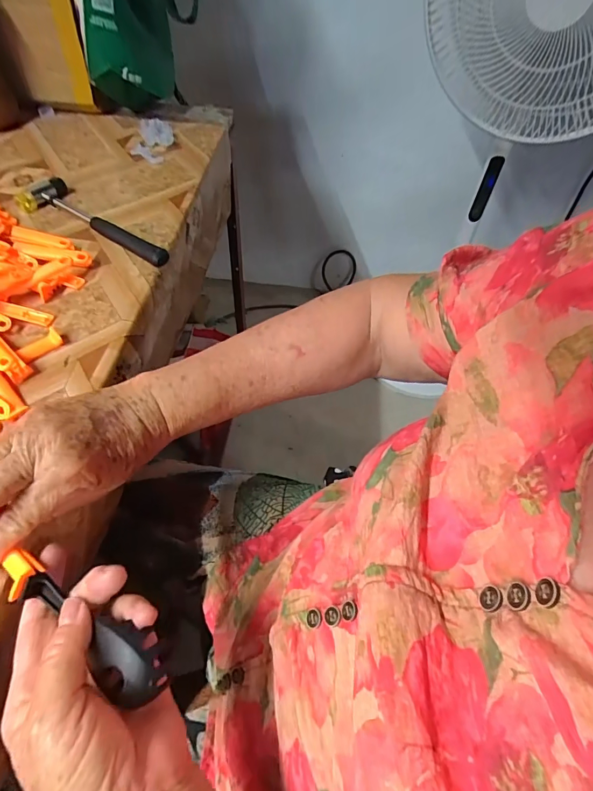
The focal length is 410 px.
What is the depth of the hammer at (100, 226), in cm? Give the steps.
Opposite edges: (18, 194), (169, 258)
Physical size parallel to the image plane ≈ 19.4 cm
Apparent size = √((169 − 18)² + (258 − 194)²) = 164 px
Depth = focal length × physical size / apparent size = 410 × 19.4 / 164 = 48.5 cm
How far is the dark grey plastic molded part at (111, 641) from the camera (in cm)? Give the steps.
Opposite edges: (40, 572), (149, 703)
Physical size parallel to the image plane ≈ 9.5 cm
Apparent size = √((149 − 40)² + (703 − 572)²) = 170 px
Depth = focal length × physical size / apparent size = 410 × 9.5 / 170 = 22.9 cm
